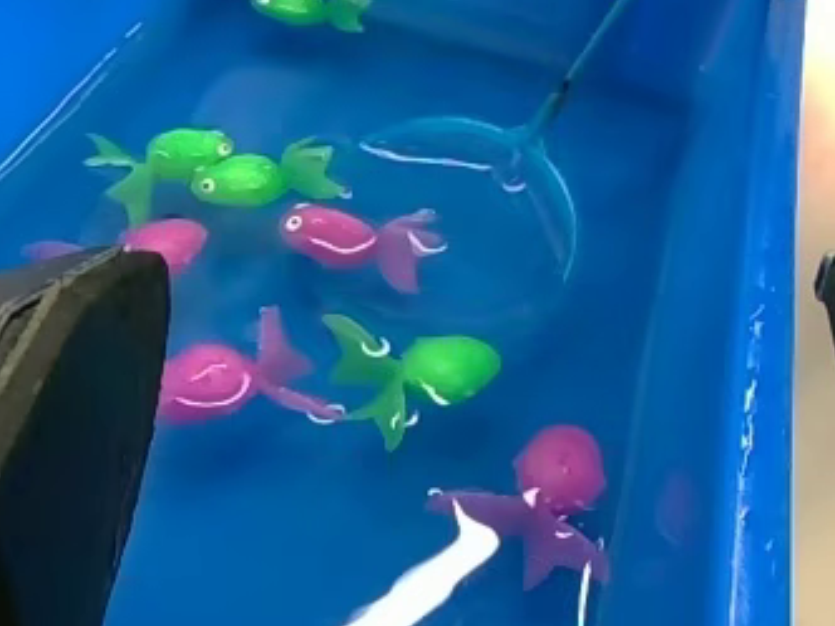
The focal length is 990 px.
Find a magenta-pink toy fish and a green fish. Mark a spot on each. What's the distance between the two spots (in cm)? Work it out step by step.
Magenta-pink toy fish: pixel (345, 245), depth ≈ 24.3 cm
Green fish: pixel (451, 370), depth ≈ 21.8 cm
Difference in the image plane ≈ 3.9 cm
Depth difference = 24.3 − 21.8 = 2.5 cm
Total distance = √(difference in the image plane² + depth difference²) = √(3.9² + 2.5²) = 4.6 cm
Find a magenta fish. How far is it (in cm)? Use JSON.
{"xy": [557, 466], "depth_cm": 20.9}
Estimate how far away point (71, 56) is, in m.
0.26
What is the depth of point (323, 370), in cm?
22.2
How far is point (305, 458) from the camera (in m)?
0.20
